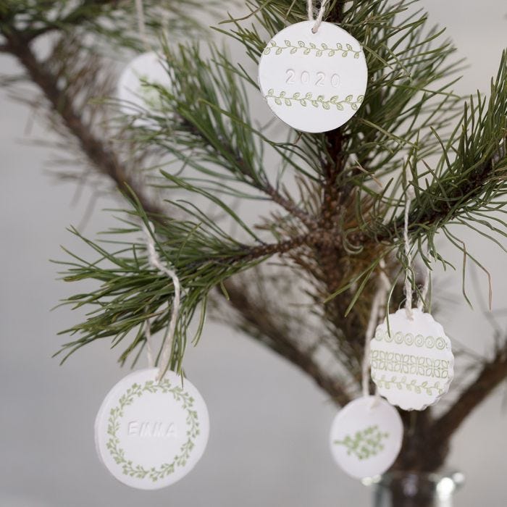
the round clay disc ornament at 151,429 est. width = 6 cm
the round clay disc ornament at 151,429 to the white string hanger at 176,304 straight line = 7 cm
